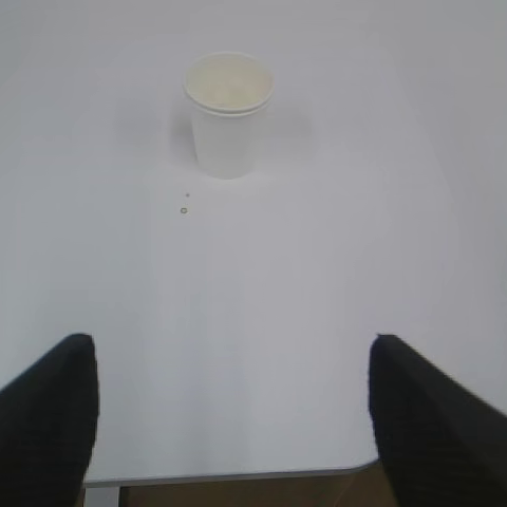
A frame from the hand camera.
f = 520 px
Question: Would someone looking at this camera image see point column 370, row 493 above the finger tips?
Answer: No.

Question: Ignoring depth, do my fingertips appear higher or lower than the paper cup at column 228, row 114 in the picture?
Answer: Lower.

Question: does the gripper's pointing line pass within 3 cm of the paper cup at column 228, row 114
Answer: Yes.

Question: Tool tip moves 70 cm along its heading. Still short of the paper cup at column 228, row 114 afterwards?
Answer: No.

